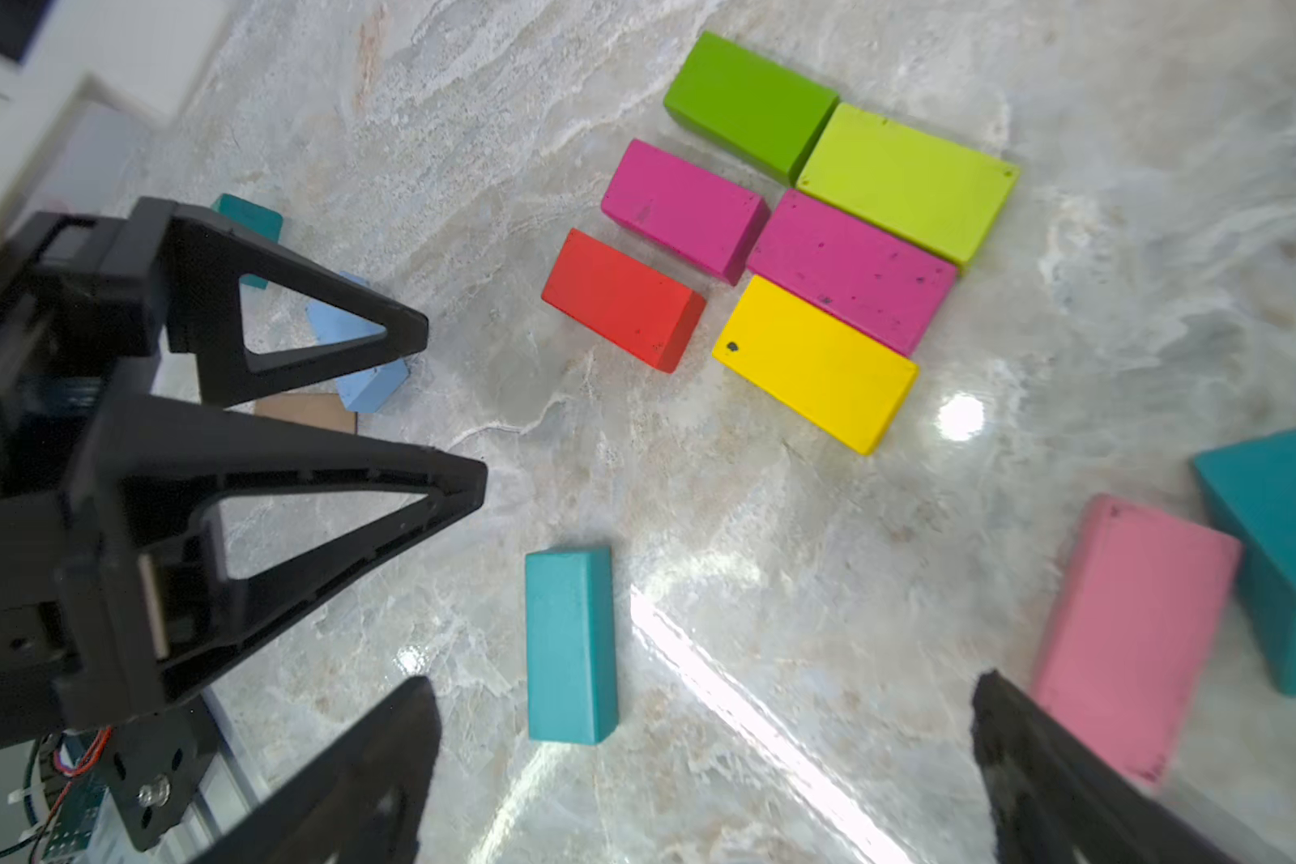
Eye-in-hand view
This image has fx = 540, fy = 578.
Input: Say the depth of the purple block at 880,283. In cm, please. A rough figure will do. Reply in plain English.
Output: Relative to the camera, the purple block at 880,283 sits at a depth of 17 centimetres.
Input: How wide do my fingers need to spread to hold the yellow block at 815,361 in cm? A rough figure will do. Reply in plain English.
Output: Edge to edge, the yellow block at 815,361 spans 3 centimetres.
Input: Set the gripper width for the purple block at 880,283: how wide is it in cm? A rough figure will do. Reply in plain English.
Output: Measured across, the purple block at 880,283 comes to 3 centimetres.
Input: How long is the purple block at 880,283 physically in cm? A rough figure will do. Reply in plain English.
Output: Tip to tip, the purple block at 880,283 measures about 6 centimetres.
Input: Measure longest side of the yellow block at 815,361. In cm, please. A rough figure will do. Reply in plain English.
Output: The longest side of the yellow block at 815,361 is approximately 6 centimetres.
